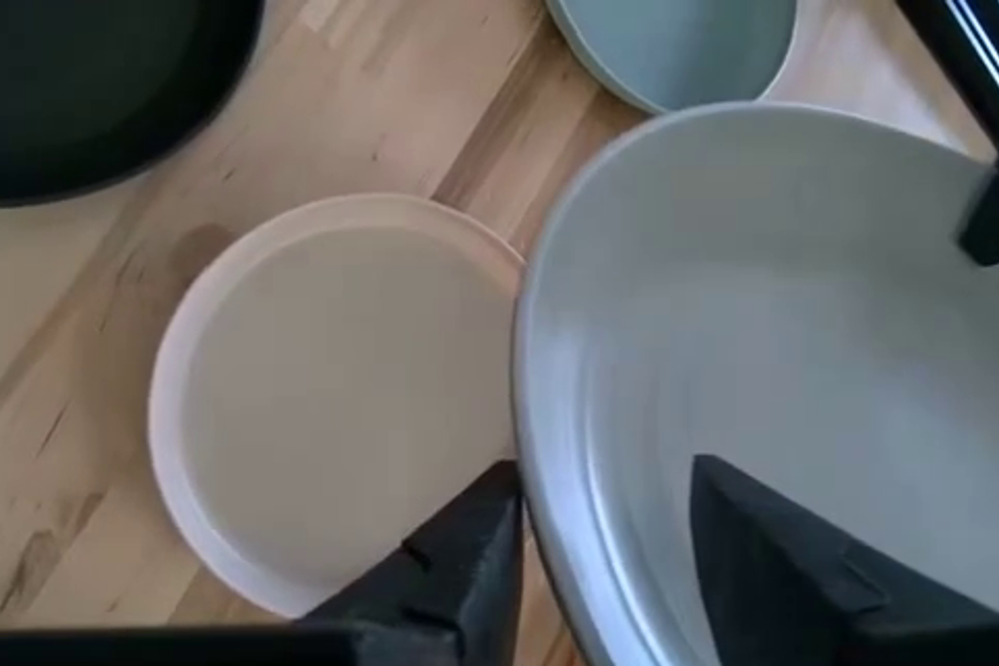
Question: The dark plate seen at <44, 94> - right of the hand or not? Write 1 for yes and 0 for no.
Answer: 0

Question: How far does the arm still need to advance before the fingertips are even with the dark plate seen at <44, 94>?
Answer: roughly 15.9 centimeters

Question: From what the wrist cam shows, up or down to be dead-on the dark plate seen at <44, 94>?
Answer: up

